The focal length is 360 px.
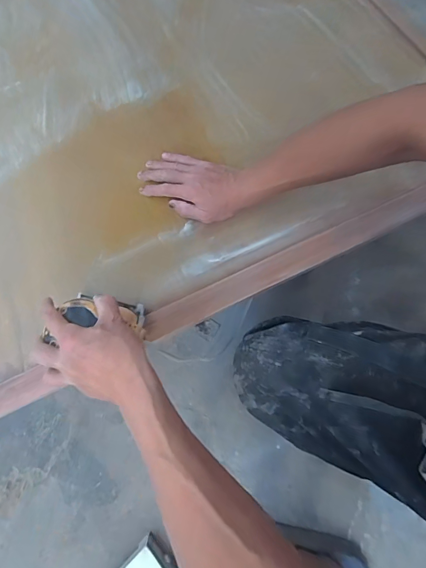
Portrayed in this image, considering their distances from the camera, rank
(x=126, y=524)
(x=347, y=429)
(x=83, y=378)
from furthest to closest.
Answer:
(x=126, y=524) > (x=347, y=429) > (x=83, y=378)

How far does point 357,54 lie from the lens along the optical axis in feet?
2.069

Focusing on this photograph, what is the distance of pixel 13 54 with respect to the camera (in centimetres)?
59.2

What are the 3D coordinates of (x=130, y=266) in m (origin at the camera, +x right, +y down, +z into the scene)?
(-0.133, -0.034, 0.548)

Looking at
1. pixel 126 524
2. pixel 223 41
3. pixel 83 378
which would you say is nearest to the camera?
pixel 83 378

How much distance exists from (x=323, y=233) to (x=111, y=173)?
0.364 m

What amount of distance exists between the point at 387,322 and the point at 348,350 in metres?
0.346

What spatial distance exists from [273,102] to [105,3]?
0.411 m

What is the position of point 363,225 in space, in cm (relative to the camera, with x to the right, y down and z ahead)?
(22.4, -10.0, 58.0)

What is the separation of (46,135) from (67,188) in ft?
0.375

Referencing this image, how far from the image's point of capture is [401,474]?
0.444 metres

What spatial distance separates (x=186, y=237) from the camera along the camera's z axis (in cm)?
56.4

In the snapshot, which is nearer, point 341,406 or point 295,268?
point 341,406

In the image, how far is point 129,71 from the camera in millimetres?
605

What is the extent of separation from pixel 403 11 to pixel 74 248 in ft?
3.536

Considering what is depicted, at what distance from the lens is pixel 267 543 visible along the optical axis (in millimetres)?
293

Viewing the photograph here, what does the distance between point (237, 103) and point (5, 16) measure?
0.523 metres

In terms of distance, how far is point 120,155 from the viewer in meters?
0.588

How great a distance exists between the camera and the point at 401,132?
34.6 centimetres

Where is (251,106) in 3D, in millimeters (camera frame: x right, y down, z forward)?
(67, -326, 613)

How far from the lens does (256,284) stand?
55.5cm

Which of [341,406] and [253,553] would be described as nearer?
[253,553]
